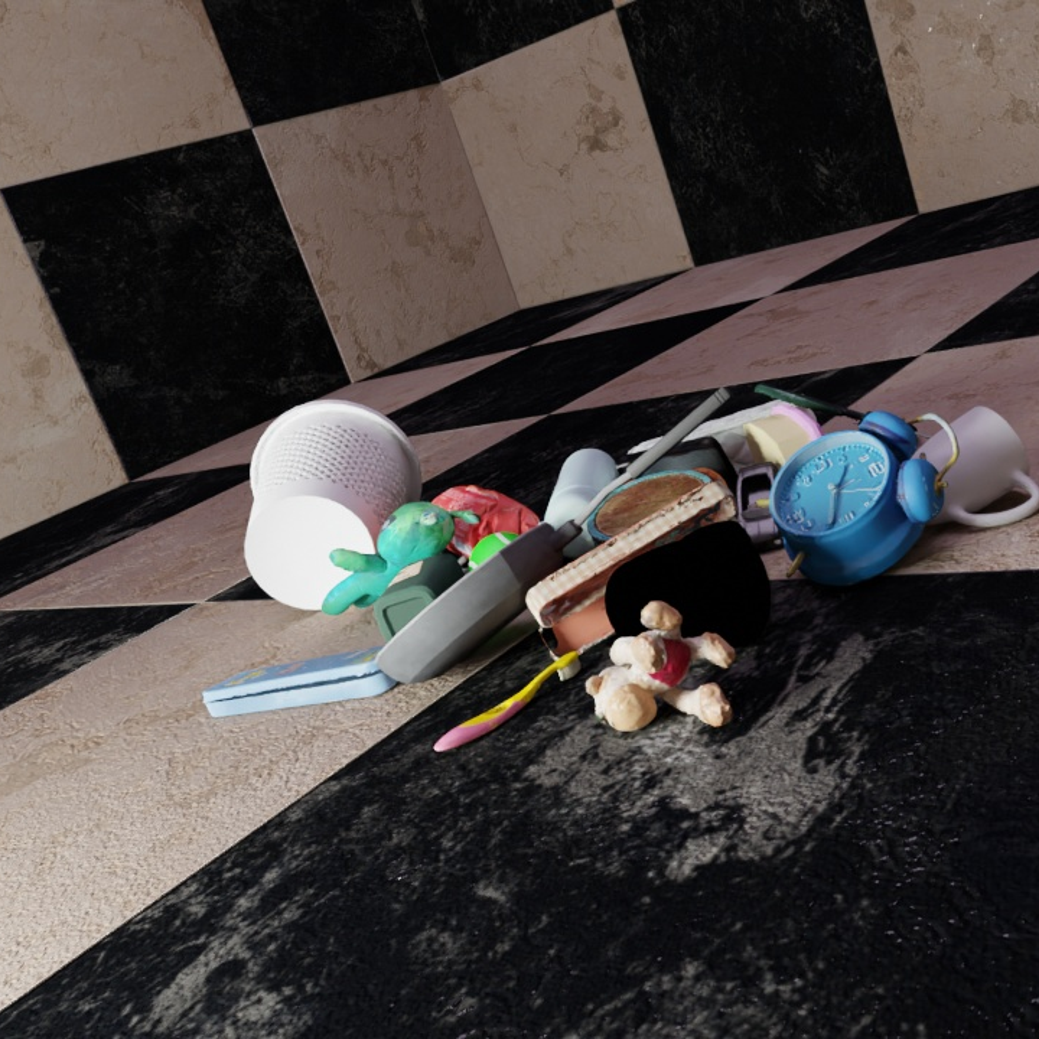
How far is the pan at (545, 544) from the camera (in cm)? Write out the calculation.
Edge pixels: (380, 668), (730, 395)
Physical size parallel to the image plane ~ 35.2 cm
Size in pixels = sqrt((730 - 380)**2 + (668 - 395)**2) = 444 px
Focal length ~ 1320 px
Depth = focal length * physical size / size in pixels = 1320 * 35.2 / 444 = 104.6 cm
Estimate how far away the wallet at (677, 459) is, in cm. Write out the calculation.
Edge pixels: (620, 456), (735, 470)
Physical size parallel to the image plane ~ 10.9 cm
Size in pixels = sqrt((735 - 620)**2 + (470 - 456)**2) = 116 px
Depth = focal length * physical size / size in pixels = 1320 * 10.9 / 116 = 124.0 cm
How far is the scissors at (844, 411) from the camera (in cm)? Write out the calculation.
Edge pixels: (755, 389), (910, 428)
Physical size parallel to the image plane ~ 15.3 cm
Size in pixels = sqrt((910 - 755)**2 + (428 - 389)**2) = 160 px
Depth = focal length * physical size / size in pixels = 1320 * 15.3 / 160 = 126.2 cm
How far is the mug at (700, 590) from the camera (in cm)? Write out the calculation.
Edge pixels: (605, 591), (771, 591)
Physical size parallel to the image plane ~ 12.3 cm
Size in pixels = 771 - 605 = 166 px
Depth = focal length * physical size / size in pixels = 1320 * 12.3 / 166 = 97.8 cm
